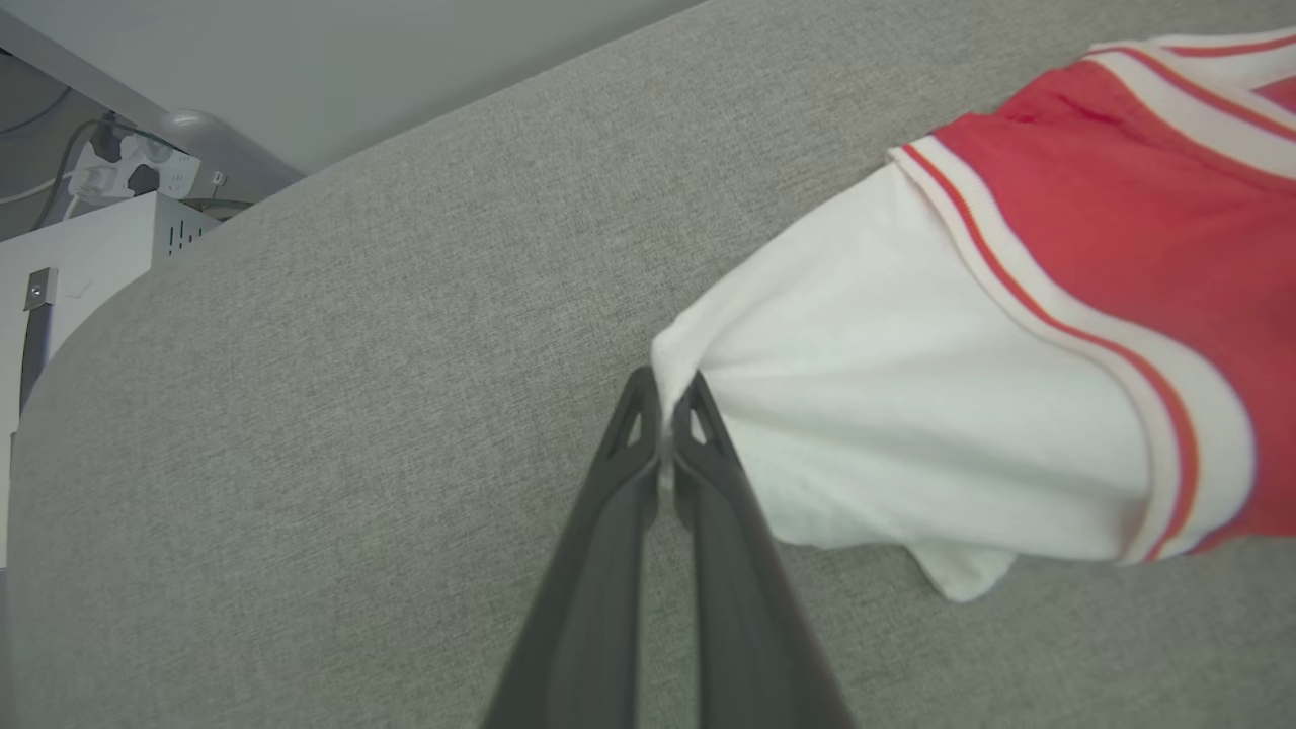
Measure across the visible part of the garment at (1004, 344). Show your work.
Physical span ~ 13.3 cm
Edges: (959, 119), (1047, 555)
Apparent span = sqrt((1047 - 959)**2 + (555 - 119)**2) = 445 px
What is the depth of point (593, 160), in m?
0.174
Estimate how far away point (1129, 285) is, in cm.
13.5
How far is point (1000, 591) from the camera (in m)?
0.125
